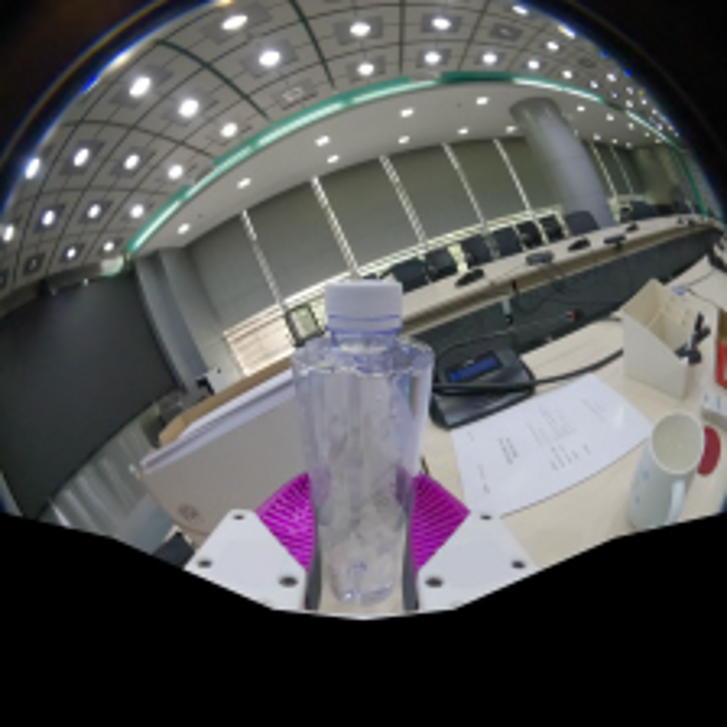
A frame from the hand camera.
**Question:** How far away from the viewer does the point at (533, 517) sit?
A) 0.06m B) 0.24m C) 0.11m D) 0.03m
**Answer:** B)

**Question:** Is the gap between the camera and the point at (371, 193) smaller than 8.5m?
A) No B) Yes
**Answer:** B)

**Question:** Based on this photo, what's the distance between the point at (517, 167) and the point at (332, 121)?
A) 4.29m B) 7.91m
**Answer:** A)

**Question:** Work out how far the point at (501, 309) is from the point at (371, 193).
A) 8.23m B) 3.81m
**Answer:** B)

**Question:** Between the point at (517, 167) and the point at (332, 121), which is nearer the lens?
A) the point at (332, 121) B) the point at (517, 167)
**Answer:** A)

**Question:** Assess if the point at (290, 202) is at a larger distance from the camera than the point at (501, 309).
A) No B) Yes
**Answer:** B)

**Question:** Give me the range from the camera to the point at (313, 303).
A) 20.13m B) 9.71m C) 41.72m D) 4.69m
**Answer:** D)

**Question:** Work out how far the point at (290, 202) is from the point at (313, 303).
A) 3.40m B) 1.92m
**Answer:** B)

